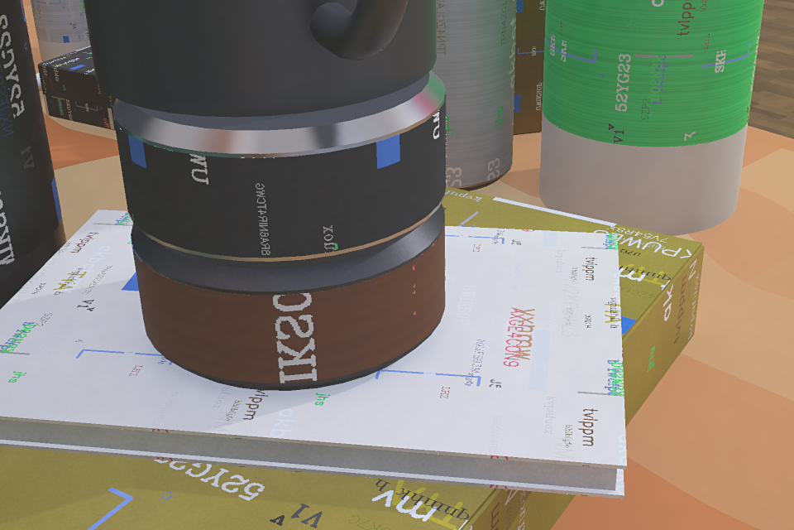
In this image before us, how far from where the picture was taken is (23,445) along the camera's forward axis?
0.271 metres

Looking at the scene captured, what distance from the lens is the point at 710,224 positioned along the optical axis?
45.6 cm

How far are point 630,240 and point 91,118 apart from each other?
0.339 m

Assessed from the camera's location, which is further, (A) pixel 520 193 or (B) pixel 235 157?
(A) pixel 520 193

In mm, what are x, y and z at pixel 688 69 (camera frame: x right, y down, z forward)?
(113, -76, 418)

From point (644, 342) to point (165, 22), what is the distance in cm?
17.3

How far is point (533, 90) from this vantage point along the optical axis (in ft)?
1.811

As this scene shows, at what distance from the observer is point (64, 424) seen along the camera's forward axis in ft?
0.871

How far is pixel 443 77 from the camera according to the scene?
467 millimetres

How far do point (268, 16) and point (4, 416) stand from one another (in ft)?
0.390

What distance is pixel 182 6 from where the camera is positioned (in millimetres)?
241

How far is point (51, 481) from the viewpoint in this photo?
25.9 centimetres

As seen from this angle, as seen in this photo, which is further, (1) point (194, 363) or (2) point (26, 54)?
(2) point (26, 54)

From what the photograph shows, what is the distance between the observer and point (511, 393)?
0.271m

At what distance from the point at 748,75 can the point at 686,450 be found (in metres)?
0.184

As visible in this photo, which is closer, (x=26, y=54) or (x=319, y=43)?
(x=319, y=43)

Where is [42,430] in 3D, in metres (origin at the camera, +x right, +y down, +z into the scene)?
(-0.089, 0.041, 0.270)
